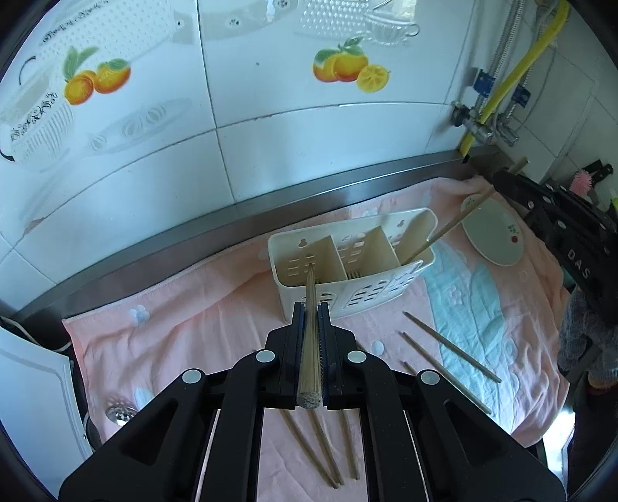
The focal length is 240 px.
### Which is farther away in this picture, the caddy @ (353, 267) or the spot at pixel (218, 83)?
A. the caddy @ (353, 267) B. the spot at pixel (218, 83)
A

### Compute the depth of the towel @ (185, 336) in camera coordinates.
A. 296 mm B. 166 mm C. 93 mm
A

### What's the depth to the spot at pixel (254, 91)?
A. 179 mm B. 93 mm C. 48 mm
A

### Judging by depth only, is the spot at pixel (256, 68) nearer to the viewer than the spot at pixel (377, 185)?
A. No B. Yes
B

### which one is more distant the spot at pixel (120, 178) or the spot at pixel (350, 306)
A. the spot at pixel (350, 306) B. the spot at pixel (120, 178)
A

